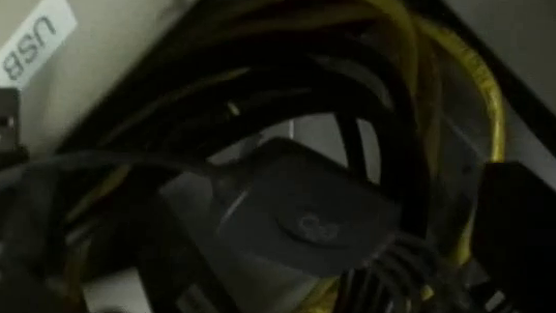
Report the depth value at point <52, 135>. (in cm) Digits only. 17.5
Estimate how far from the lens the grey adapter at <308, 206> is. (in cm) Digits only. 20.4
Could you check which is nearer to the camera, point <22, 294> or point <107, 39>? point <22, 294>
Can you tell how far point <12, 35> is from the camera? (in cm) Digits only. 18.4
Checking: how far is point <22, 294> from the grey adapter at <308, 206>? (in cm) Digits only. 11.1
